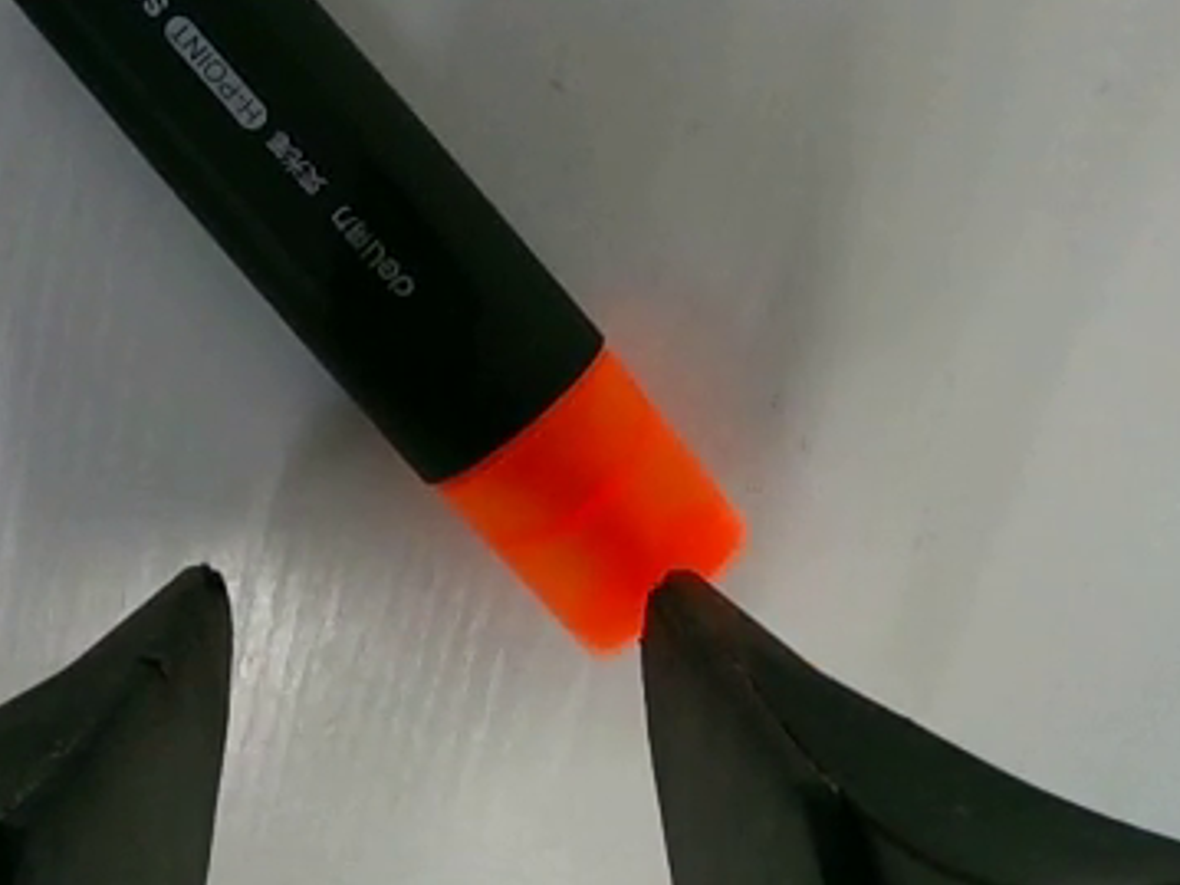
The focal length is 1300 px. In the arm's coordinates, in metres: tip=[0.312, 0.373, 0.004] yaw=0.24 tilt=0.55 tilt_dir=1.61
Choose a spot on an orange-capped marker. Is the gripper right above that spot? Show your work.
Orange-capped marker: pixel (215, 60)
Spot straight below the gripper: (419, 531)
Gap right in the picture: about -0.021 m
Gap up in the picture: about 0.061 m
Picture right, in the arm's axes = (cos(yaw), sin(yaw)) = (cos(0.24), sin(0.24)) = (0.971, 0.238)
Picture up, in the arm's axes = (-sin(yaw), cos(yaw)) = (-0.238, 0.971)
Move = gap right * picture right + gap up * picture up = -0.021 * (0.971, 0.238) + 0.061 * (-0.238, 0.971) = (-0.035, 0.054) m
Target = tip + move = (0.312, 0.373) + (-0.035, 0.054) = (0.277, 0.427) m
Length of the move = sqrt((-0.035)^2 + 0.054^2) = 0.064 m
Lined up (within 0.02 m)? 0.064 >= 0.02, so no
